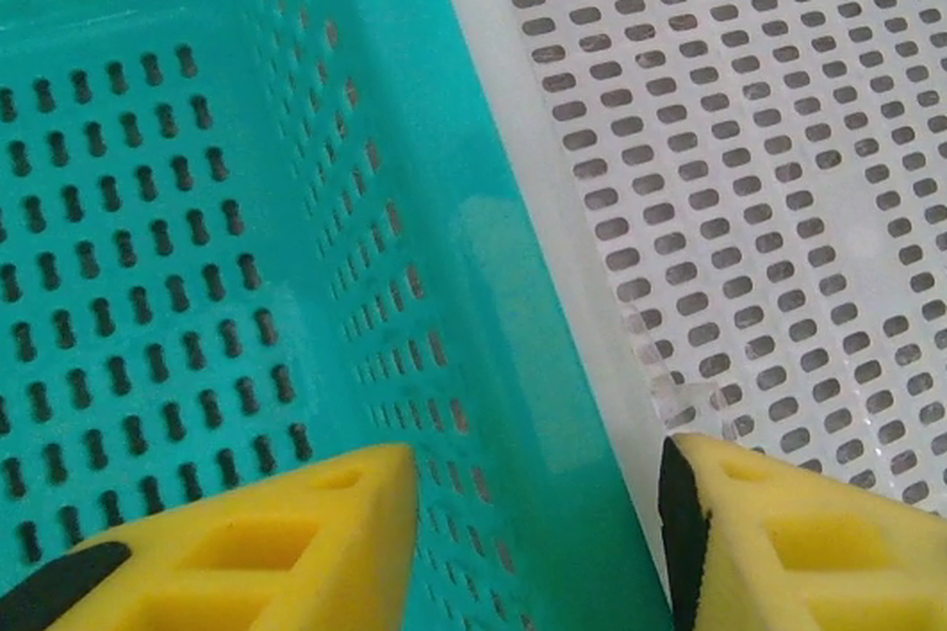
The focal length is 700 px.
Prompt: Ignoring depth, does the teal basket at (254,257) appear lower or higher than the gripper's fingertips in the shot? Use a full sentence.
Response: In the shot, the teal basket at (254,257) appears higher than the gripper's fingertips.

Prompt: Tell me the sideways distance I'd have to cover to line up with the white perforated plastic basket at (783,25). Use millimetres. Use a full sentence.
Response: Compared with the fingertips, the white perforated plastic basket at (783,25) sits off to the side by 84 mm right.

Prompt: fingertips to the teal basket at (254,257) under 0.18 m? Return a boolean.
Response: True

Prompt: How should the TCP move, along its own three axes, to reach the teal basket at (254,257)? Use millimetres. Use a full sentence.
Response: Measured from the fingertips in gripper coordinates, the teal basket at (254,257) lies 77 mm left, 22 mm down and 96 mm forward.

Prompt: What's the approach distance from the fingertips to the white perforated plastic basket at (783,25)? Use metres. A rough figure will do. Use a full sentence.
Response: Only counting the approach direction, the white perforated plastic basket at (783,25) is forward of the fingertip plane by 0.18 m.

